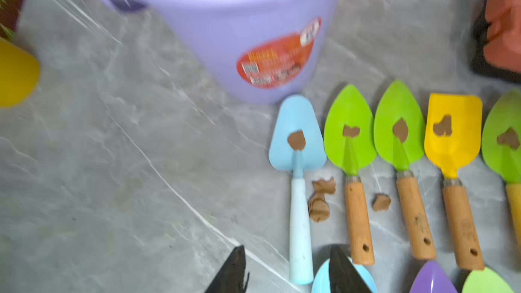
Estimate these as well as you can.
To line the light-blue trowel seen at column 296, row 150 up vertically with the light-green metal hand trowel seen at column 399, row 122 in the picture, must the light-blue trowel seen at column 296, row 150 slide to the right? Yes
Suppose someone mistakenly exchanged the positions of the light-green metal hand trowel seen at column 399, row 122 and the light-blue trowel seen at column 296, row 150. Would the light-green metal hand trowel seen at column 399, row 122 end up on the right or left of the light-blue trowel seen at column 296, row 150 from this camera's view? Left
